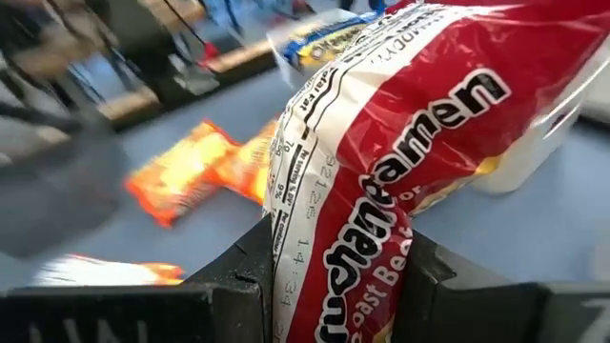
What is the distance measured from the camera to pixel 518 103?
0.062 m

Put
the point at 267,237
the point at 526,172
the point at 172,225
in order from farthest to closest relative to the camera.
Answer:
the point at 172,225
the point at 526,172
the point at 267,237

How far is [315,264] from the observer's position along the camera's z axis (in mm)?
70

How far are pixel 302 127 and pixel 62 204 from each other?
1.268ft

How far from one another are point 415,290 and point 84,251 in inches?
16.70

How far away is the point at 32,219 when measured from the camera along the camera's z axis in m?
0.338

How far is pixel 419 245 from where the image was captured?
0.075 meters

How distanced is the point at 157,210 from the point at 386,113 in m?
0.341

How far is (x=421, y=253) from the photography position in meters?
0.071

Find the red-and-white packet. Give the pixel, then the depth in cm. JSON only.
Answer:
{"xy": [335, 286], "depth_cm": 6.9}

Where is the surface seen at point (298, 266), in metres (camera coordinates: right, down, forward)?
(-0.001, 0.022, 0.071)

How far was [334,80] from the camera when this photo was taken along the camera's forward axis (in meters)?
0.072

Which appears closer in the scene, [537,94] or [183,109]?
[537,94]

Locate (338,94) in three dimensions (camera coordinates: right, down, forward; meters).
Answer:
(0.008, -0.016, 0.068)

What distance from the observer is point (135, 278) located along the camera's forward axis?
27.3 cm

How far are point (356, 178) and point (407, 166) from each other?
0.011 metres

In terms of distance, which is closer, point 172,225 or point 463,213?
point 463,213

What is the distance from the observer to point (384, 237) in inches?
2.63
